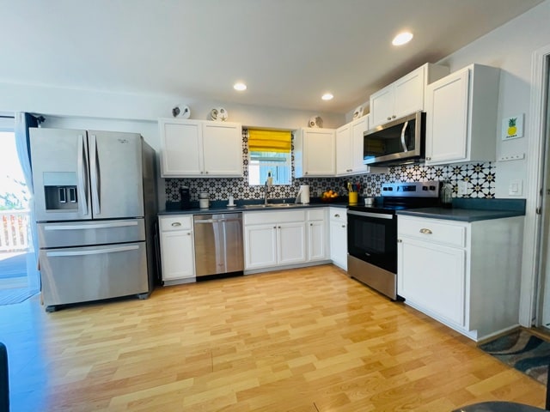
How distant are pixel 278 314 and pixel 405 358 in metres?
1.03

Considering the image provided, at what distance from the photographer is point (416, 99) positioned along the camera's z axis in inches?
88.7

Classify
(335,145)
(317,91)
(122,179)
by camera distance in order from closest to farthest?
(122,179) → (317,91) → (335,145)

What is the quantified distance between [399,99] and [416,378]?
8.14ft

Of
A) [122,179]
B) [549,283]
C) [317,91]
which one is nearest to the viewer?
[549,283]

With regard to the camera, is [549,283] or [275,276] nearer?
[549,283]

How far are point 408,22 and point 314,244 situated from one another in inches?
102

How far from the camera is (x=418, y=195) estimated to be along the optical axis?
8.29ft

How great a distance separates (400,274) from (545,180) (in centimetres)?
128

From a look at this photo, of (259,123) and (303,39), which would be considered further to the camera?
(259,123)

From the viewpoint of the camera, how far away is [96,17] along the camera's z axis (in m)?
1.66

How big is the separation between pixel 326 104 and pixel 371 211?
77.0 inches

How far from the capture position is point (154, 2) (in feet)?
5.00

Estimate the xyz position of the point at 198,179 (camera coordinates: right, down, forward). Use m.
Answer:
(-1.13, -0.39, 3.38)

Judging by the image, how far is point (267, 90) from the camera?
116 inches

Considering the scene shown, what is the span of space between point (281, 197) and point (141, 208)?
204 centimetres

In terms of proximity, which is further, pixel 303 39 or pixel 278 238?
pixel 278 238

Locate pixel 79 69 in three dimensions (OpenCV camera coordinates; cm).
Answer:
(-205, -143, 238)

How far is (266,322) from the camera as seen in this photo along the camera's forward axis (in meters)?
1.99

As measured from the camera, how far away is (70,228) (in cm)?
231

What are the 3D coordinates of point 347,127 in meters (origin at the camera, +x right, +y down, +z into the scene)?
(1.08, -1.17, 3.38)

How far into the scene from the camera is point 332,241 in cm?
336

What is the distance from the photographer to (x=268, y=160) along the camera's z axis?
148 inches
